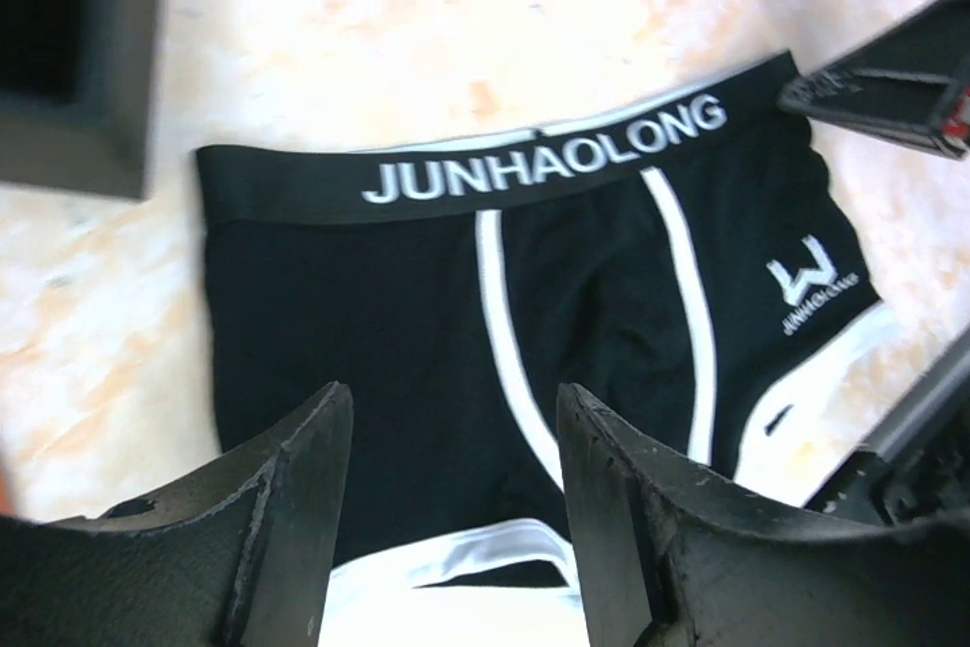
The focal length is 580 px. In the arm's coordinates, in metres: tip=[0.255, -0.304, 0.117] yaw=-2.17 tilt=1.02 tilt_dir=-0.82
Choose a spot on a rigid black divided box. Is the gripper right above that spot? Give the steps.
Rigid black divided box: pixel (28, 100)
Spot straight below the gripper: (371, 395)
Offset right in the image ≈ -0.105 m
Offset up in the image ≈ 0.074 m
Image right, in the arm's axes = (cos(yaw), sin(yaw)) = (cos(-2.17), sin(-2.17)) = (-0.564, -0.826)
Image up, in the arm's axes = (-sin(yaw), cos(yaw)) = (0.826, -0.564)
Move = offset right × image right + offset up × image up = -0.105 × (-0.564, -0.826) + 0.074 × (0.826, -0.564) = (0.120, 0.045) m
New position = tip + move = (0.255, -0.304) + (0.120, 0.045) = (0.375, -0.259) m
Distance to move = √(0.120² + 0.045²) = 0.128 m
Lined up (within 0.02 m)? 0.128 ≥ 0.02, so no
